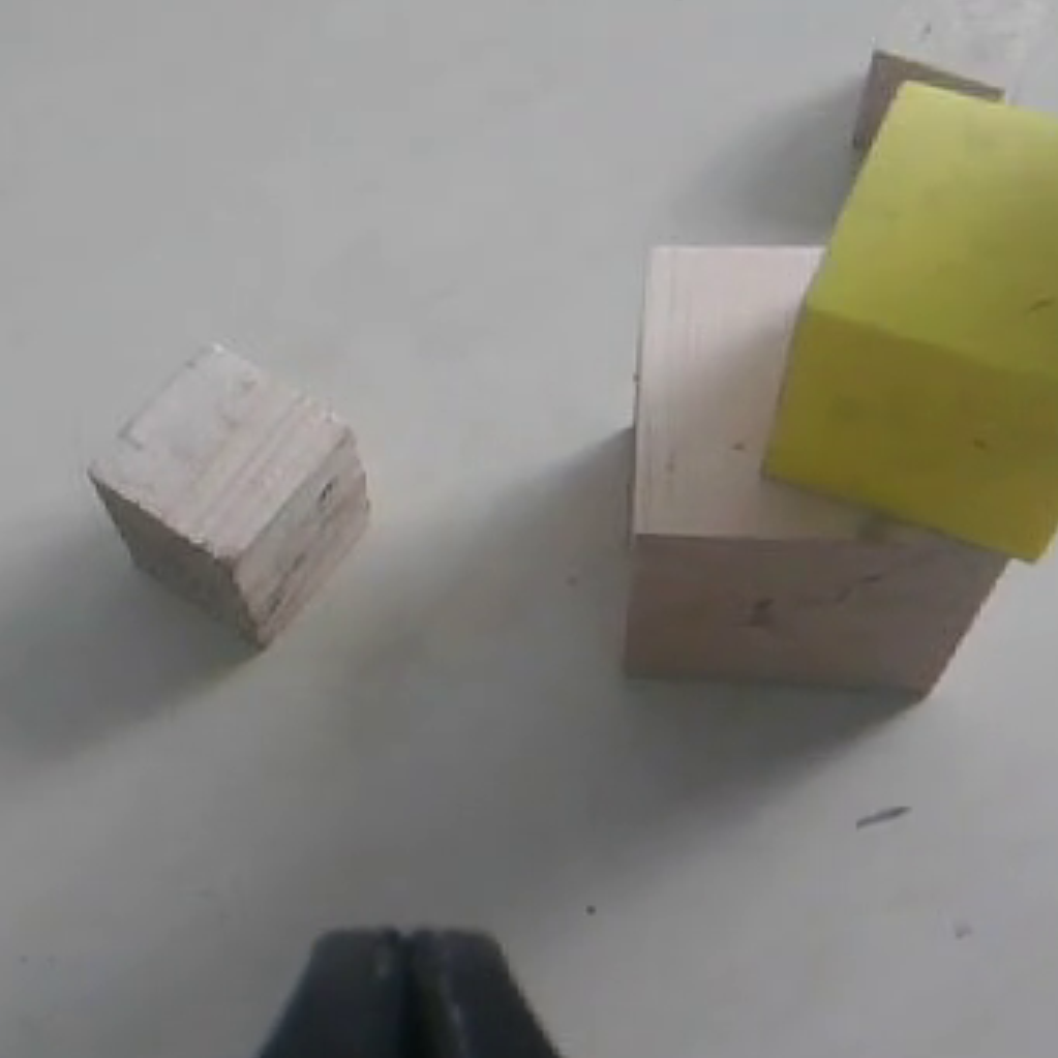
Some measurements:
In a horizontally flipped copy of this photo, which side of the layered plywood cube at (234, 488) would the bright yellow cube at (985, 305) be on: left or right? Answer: Left
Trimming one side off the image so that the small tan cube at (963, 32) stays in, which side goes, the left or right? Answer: Left
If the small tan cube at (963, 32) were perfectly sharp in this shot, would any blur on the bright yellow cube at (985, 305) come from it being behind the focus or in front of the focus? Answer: In front of the focus
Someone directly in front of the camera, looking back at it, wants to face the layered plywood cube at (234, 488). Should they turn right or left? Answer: Right
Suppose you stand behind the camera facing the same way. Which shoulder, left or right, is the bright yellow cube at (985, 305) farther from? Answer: Left
